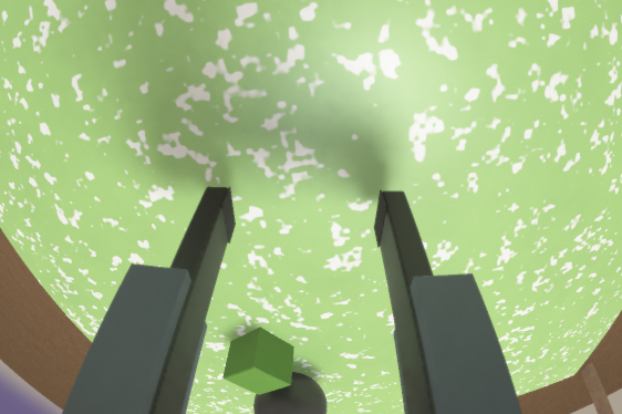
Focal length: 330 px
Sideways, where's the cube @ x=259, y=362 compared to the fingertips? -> left 3.0 cm
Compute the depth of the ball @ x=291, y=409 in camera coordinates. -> about 22.9 cm
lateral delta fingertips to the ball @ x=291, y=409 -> left 0.7 cm
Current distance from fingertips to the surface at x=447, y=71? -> about 9.4 cm
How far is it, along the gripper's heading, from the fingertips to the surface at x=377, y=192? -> about 1.8 cm
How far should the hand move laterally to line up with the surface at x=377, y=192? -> right 3.8 cm
